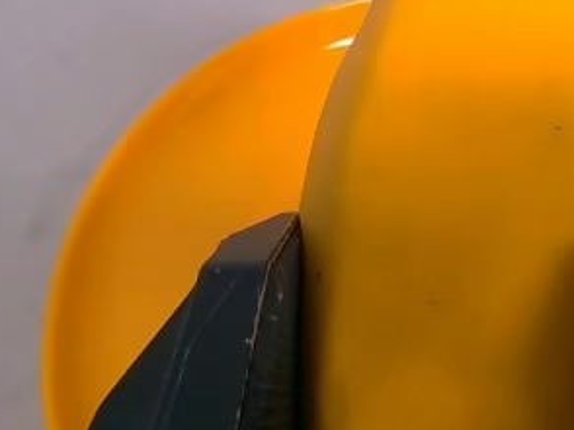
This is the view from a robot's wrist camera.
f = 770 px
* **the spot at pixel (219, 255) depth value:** 3 inches
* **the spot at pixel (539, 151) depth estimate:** 3 inches
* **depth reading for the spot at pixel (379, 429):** 3 inches
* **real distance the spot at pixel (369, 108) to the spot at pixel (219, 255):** 1 inch
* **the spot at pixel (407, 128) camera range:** 3 inches
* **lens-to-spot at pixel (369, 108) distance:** 4 inches
